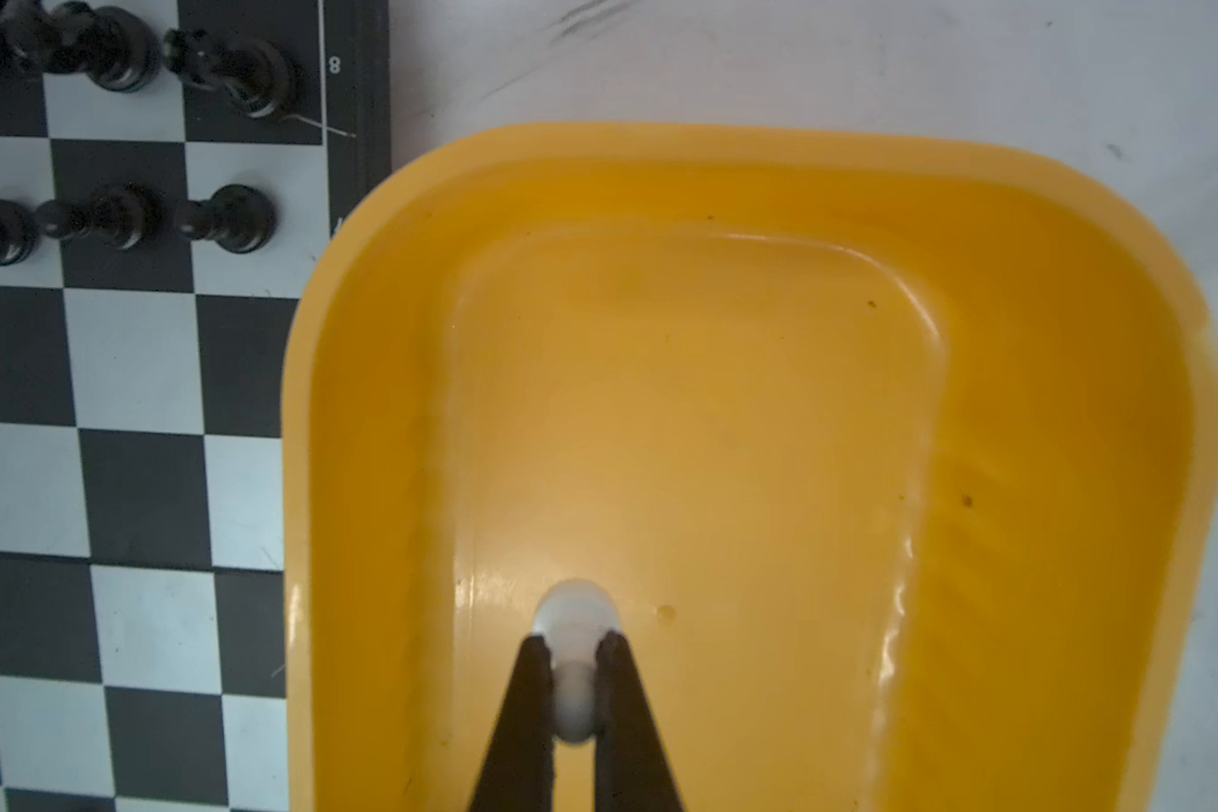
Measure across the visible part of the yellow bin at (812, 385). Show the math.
Physical span ≈ 16.1 cm
Opposite edges: (287, 511), (1210, 511)
Span in the image = 1210 - 287 = 923 px
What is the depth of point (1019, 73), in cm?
15.5
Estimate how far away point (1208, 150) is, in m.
0.15
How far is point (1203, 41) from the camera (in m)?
0.15
